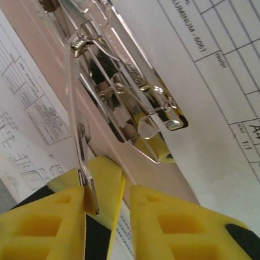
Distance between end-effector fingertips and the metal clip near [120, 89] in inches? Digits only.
1.7
